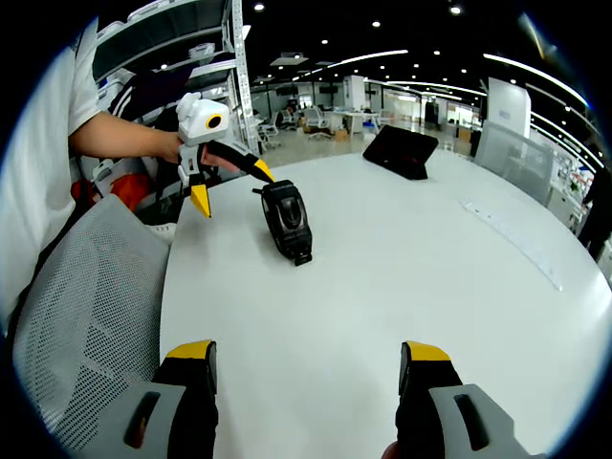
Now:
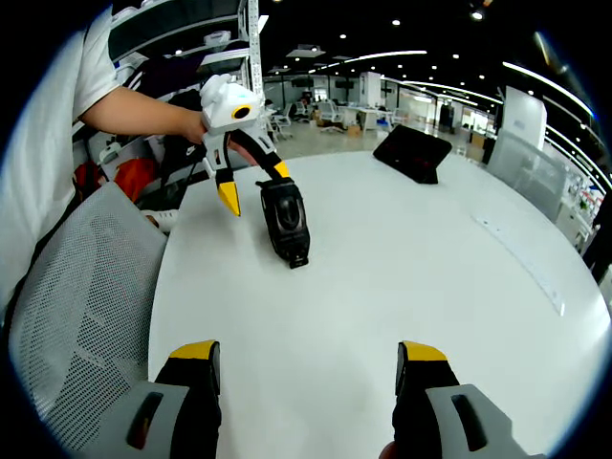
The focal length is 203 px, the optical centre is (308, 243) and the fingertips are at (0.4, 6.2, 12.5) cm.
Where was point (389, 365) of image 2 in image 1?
[392, 364]
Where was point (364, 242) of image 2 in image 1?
[363, 237]
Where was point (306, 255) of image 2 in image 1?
[309, 252]
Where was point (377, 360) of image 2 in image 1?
[379, 360]
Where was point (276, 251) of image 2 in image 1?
[280, 251]
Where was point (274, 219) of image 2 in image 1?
[277, 219]
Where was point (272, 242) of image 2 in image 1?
[275, 242]
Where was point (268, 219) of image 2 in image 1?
[269, 221]
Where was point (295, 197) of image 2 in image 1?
[296, 197]
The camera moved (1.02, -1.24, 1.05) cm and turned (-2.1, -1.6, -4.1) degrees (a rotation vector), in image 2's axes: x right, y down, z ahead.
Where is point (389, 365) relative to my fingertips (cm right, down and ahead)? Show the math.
In image 1: (392, 364)
Lens distortion: too large to triangulate
Depth ≈ 14.9 cm
Right of the camera ≈ 7.3 cm
Down from the camera ≈ 11.1 cm
From the fingertips = (right, down, depth) - fingertips = (7.3, 11.1, 14.9) - (0.4, 6.2, 12.5) = (6.9, 4.9, 2.4) cm
Between the fingers? no
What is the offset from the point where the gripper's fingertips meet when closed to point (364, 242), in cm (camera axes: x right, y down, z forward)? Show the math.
In image 1: (363, 237)
Lens distortion: small
Without the rotation = (363, 237) rotated by (2.1, 1.6, 4.1) degrees = (370, 234)
Parallax in y = 234 - 242 = -8 px, too small to triangulate
Depth ≈ 27.6 cm
Right of the camera ≈ 7.8 cm
Down from the camera ≈ -0.2 cm
From the fingertips = (right, down, depth) - fingertips = (7.8, -0.2, 27.6) - (0.4, 6.2, 12.5) = (7.4, -6.4, 15.1) cm
Between the fingers? no
